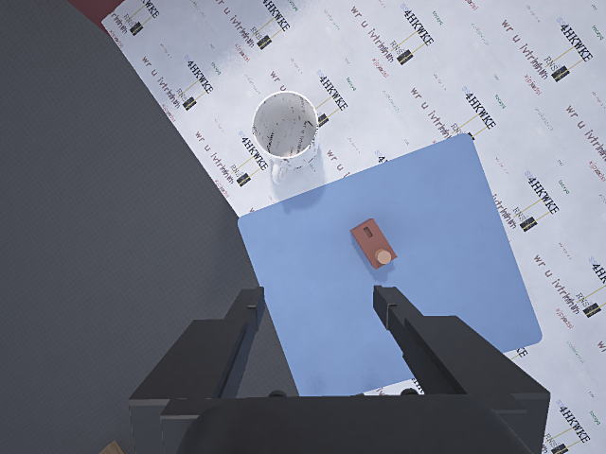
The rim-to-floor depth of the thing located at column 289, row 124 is 3.2 inches.
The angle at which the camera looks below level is 84 degrees.
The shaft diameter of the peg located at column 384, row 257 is 0.8 inches.
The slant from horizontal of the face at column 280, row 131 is 1 degree.
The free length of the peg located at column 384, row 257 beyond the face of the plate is 0.8 inches.
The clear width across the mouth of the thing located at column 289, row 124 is 3.4 inches.
